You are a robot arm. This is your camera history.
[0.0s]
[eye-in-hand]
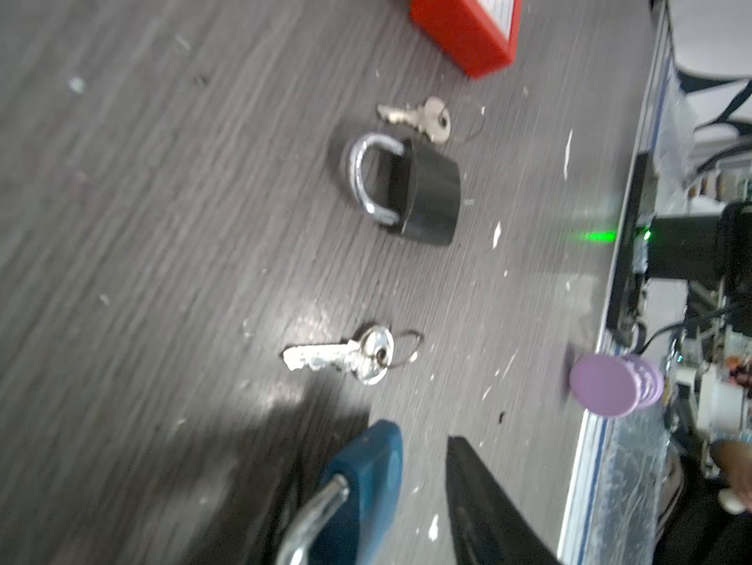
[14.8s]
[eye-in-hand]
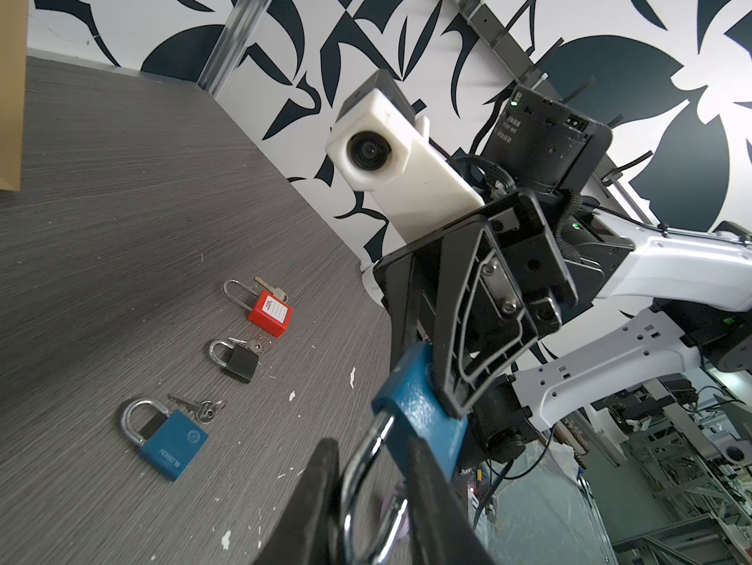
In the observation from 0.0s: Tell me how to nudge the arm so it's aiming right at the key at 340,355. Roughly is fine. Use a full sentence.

Getting the TCP in line with the key at 340,355 takes 1 cm left and 2 cm up.

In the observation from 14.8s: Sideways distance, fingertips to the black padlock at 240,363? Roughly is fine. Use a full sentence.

The left/right gap between the gripper fingers and the black padlock at 240,363 measures 13 cm left.

